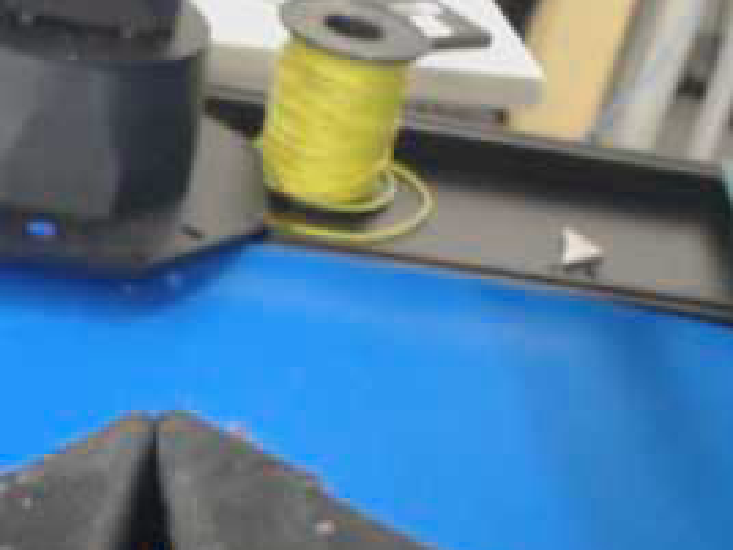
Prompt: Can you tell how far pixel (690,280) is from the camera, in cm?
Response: 90.2 centimeters.

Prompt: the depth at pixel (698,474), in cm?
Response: 72.9 centimeters.

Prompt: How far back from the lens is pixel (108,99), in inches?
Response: 28.6 inches.

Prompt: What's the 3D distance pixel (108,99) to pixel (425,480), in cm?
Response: 20.3 centimeters.

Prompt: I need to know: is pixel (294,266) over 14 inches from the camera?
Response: Yes.

